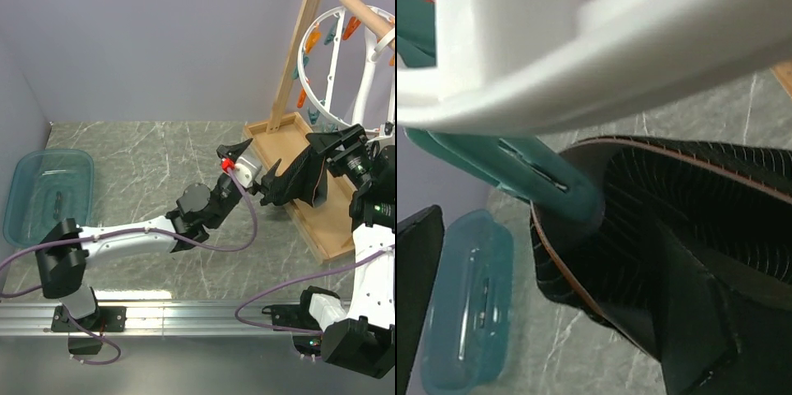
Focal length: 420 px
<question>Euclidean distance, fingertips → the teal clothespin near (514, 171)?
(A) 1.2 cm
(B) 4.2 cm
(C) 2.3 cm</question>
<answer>B</answer>
